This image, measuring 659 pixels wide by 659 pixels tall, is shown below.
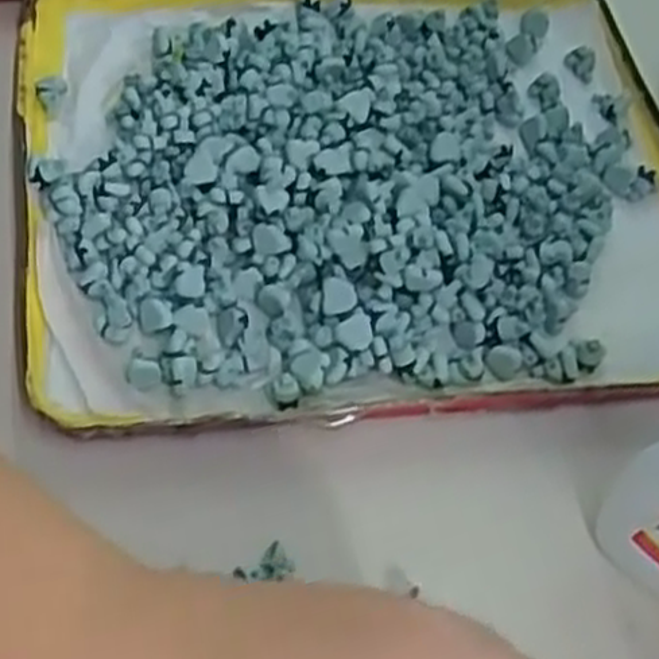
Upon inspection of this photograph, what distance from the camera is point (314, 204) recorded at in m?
0.366

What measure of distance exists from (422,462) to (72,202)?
0.147 meters

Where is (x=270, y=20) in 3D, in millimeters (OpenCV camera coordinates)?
(-24, -126, 422)

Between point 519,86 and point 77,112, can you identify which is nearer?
point 77,112

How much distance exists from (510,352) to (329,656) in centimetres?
16.6

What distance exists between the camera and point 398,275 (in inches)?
14.13

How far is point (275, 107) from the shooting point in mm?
395

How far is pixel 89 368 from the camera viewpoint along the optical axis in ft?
1.096

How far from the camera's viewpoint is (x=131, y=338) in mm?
341

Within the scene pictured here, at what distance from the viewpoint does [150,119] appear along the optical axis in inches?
14.89

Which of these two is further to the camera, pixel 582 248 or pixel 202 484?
pixel 582 248

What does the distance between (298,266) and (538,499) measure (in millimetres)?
107

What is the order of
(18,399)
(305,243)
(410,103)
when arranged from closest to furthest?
(18,399) → (305,243) → (410,103)

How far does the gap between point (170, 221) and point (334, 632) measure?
0.589ft

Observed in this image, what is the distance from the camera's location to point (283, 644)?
216 mm

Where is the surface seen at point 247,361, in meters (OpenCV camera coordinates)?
(-0.027, 0.010, 0.343)

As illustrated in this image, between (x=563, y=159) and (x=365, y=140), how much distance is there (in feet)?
0.264

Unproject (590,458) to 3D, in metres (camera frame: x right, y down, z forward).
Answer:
(0.083, 0.041, 0.351)

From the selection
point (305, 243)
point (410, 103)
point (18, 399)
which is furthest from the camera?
point (410, 103)

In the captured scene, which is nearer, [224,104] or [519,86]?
[224,104]

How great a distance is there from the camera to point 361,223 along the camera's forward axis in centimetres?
36.3

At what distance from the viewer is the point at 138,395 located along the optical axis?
1.085 feet

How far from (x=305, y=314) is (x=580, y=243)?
106 millimetres
